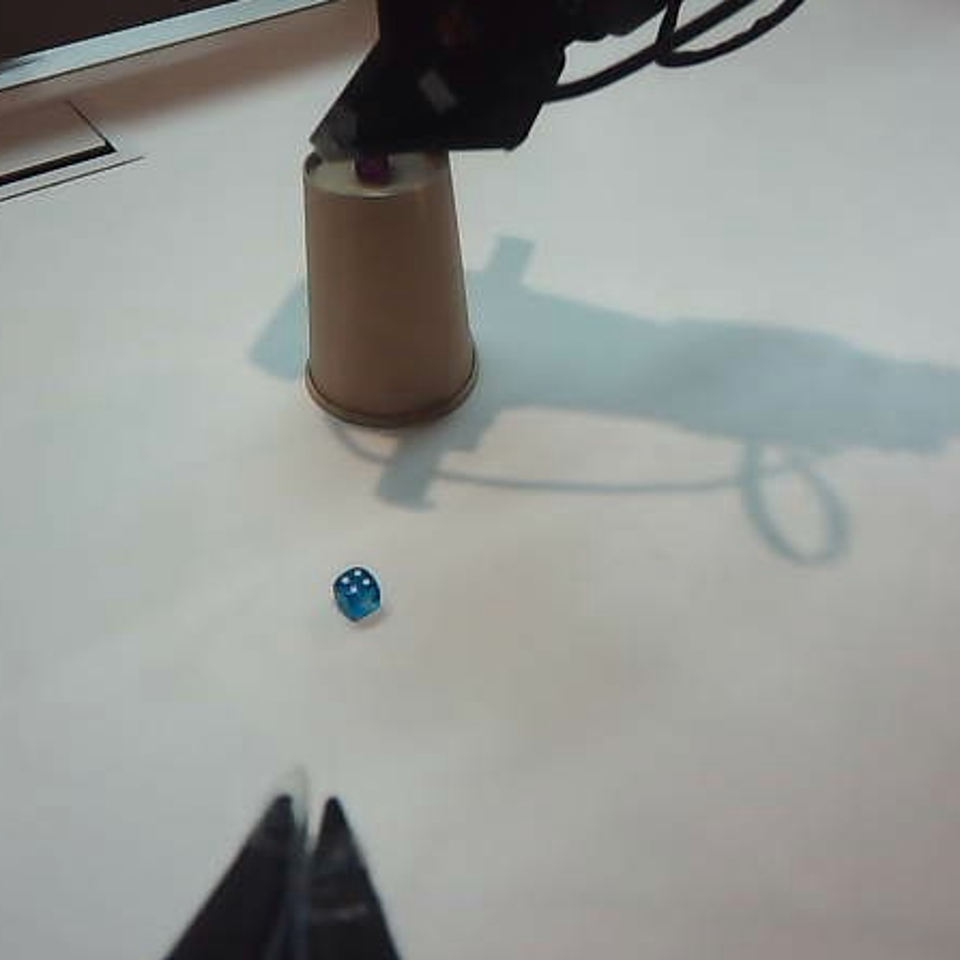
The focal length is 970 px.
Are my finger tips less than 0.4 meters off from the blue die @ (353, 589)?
yes
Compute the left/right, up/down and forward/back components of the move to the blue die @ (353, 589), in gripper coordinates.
left: 0.007 meters, down: 0.111 meters, forward: 0.185 meters
